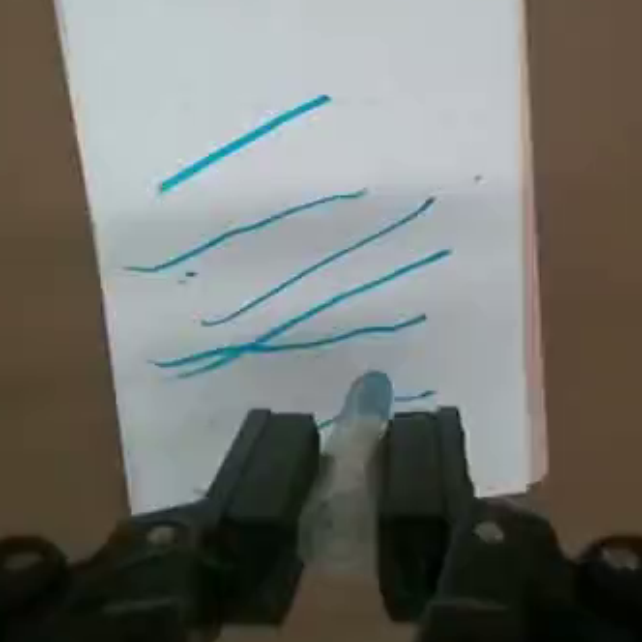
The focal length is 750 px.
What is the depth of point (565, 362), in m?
0.411
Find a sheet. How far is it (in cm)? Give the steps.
Location: (300, 163)
Opposite edges: (92, 221), (532, 197)
Span in the image = sqrt((532 - 92)^2 + (221 - 197)^2) = 441 px
True span: about 22.0 cm
Distance = focal length * true span / span in the image = 750 * 22.0 / 441 = 37.4 cm
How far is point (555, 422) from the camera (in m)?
0.417
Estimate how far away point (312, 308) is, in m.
0.384
